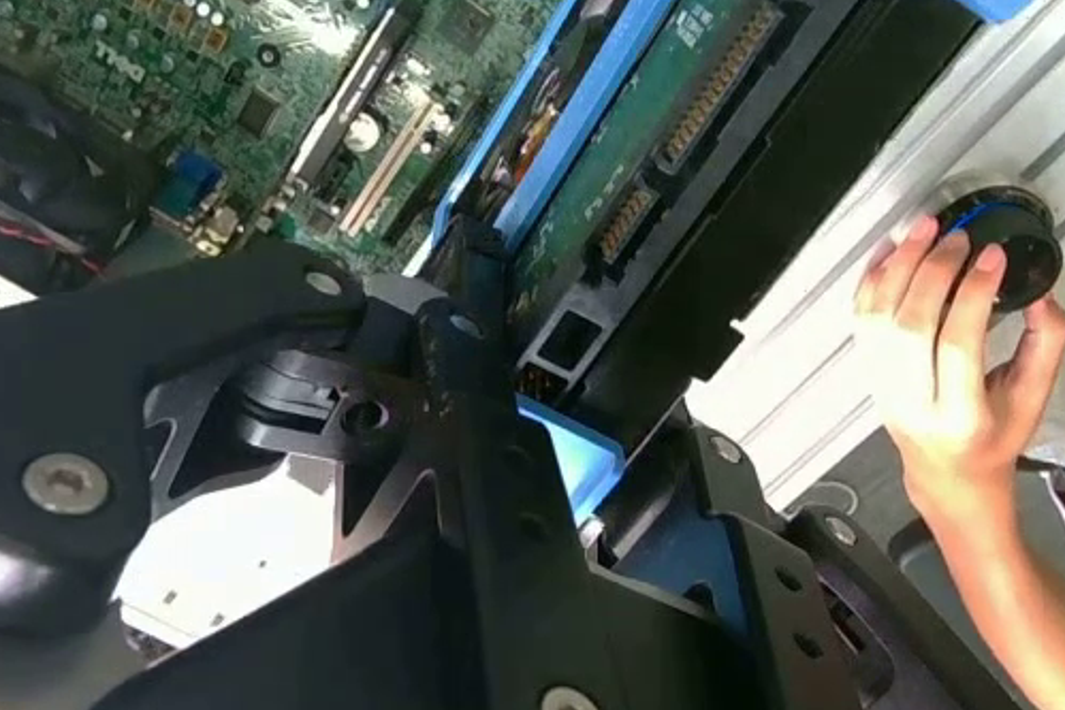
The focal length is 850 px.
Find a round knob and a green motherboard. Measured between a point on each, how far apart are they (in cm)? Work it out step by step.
Round knob: pixel (1004, 216), depth ≈ 41.3 cm
Green motherboard: pixel (312, 56), depth ≈ 41.4 cm
Difference in the image plane ≈ 34.9 cm
Depth difference = 41.4 − 41.3 = 0.1 cm
Straight-line distance = √(difference in the image plane² + depth difference²) = √(34.9² + 0.1²) = 34.9 cm
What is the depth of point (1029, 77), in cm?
41.7
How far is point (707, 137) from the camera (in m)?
0.11
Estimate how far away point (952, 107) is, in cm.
42.8
